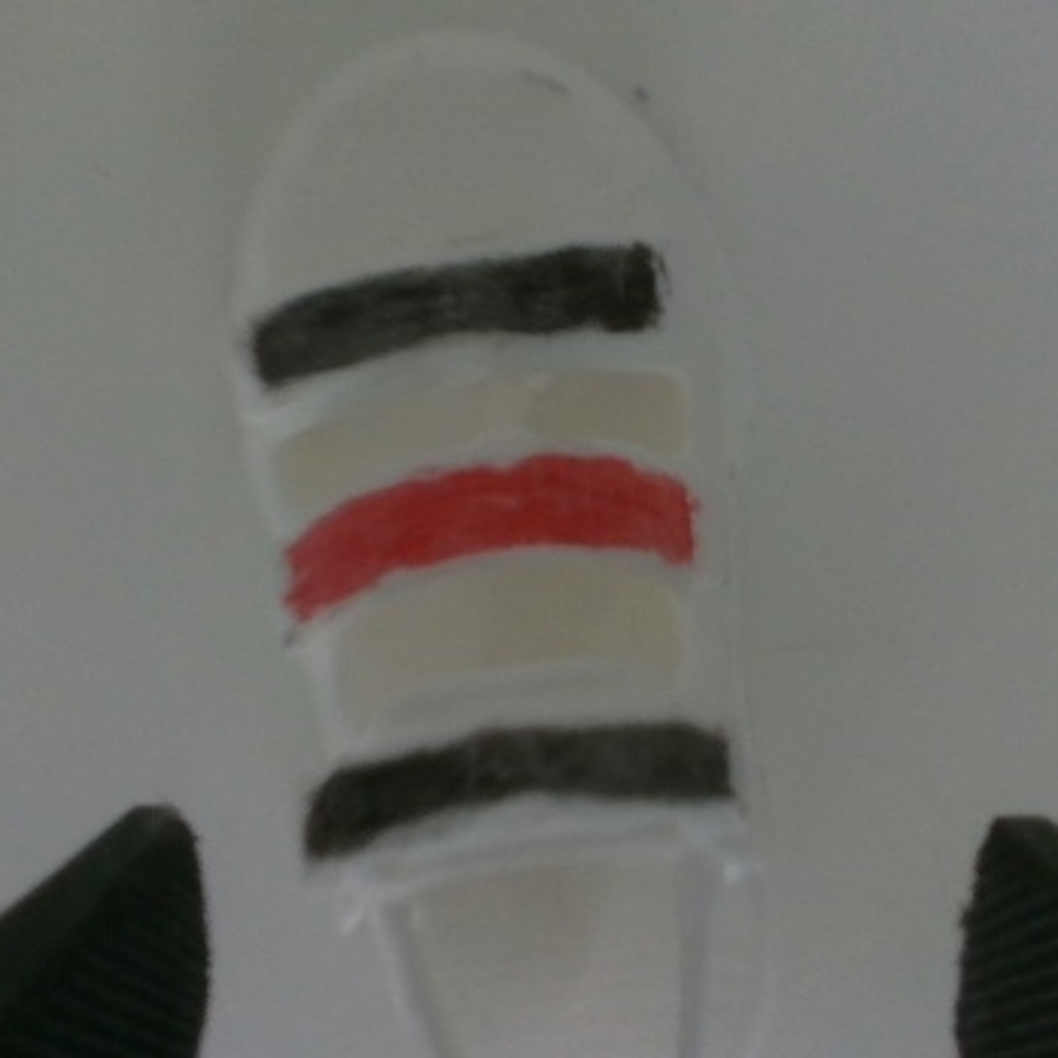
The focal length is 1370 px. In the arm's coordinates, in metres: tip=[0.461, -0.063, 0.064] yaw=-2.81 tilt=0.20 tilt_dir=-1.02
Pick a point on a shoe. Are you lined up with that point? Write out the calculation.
Shoe: at (494, 579)
Where the gripper would land: (572, 779)
Offset right in the picture: about -0.010 m
Offset up in the picture: about 0.023 m
Picture right, in the arm's axes = (cos(yaw), sin(yaw)) = (cos(-2.81), sin(-2.81)) = (-0.946, -0.326)
Picture up, in the arm's axes = (-sin(yaw), cos(yaw)) = (0.326, -0.946)
Move = offset right * picture right + offset up * picture up = -0.010 * (-0.946, -0.326) + 0.023 * (0.326, -0.946) = (0.017, -0.018) m
Goal = tip + move = (0.461, -0.063) + (0.017, -0.018) = (0.478, -0.081) m
Distance to move = sqrt(0.017^2 + (-0.018)^2) = 0.025 m
Lined up (within 0.02 m)? 0.025 >= 0.02, so no
